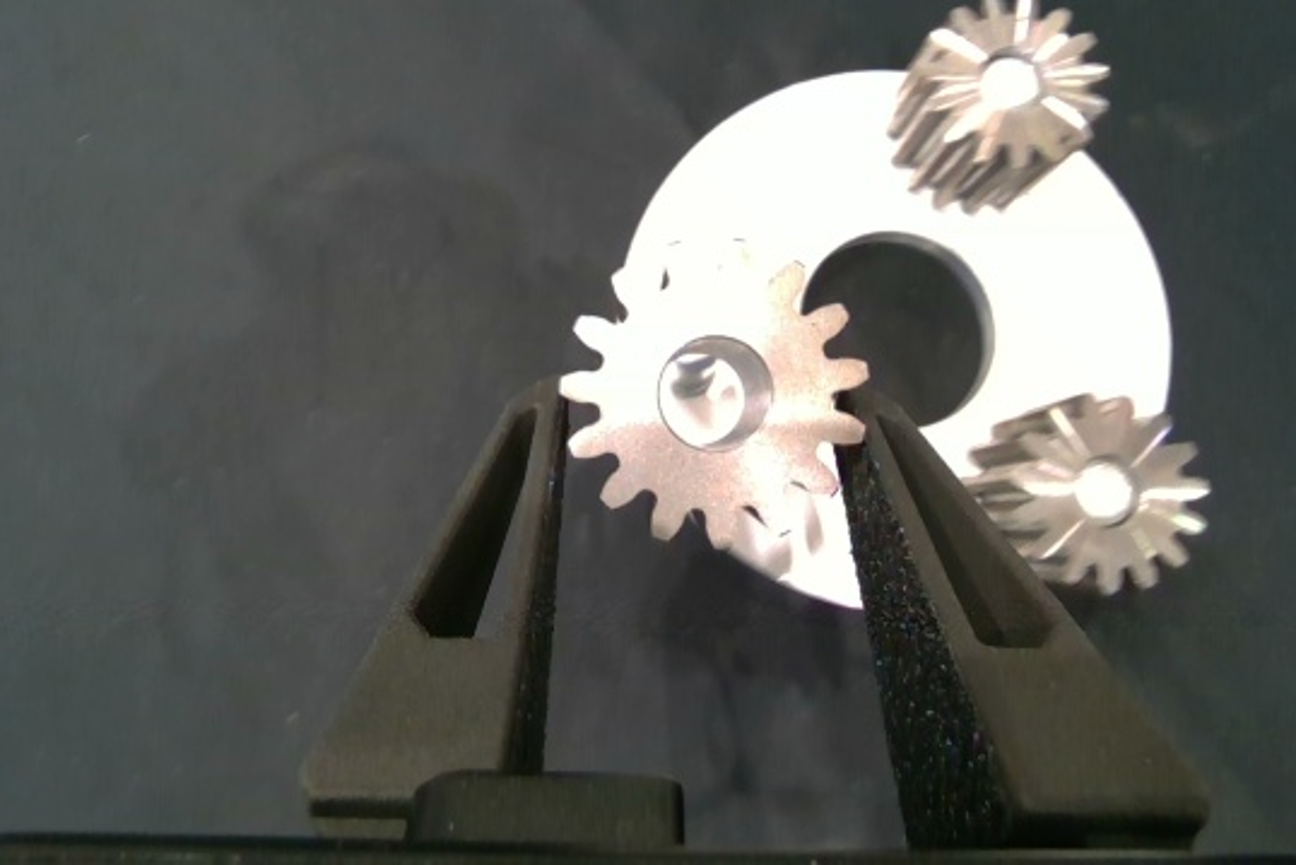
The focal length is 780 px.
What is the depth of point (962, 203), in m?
0.199
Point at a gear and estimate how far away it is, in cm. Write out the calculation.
Position in the image: (726, 442)
Opposite edges: (714, 246), (714, 545)
Apparent size = 545 − 246 = 299 px
Actual size ≈ 4.2 cm
Distance = focal length × actual size / apparent size = 780 × 4.2 / 299 = 11.0 cm
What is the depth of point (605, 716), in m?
0.193
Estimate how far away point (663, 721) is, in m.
0.193
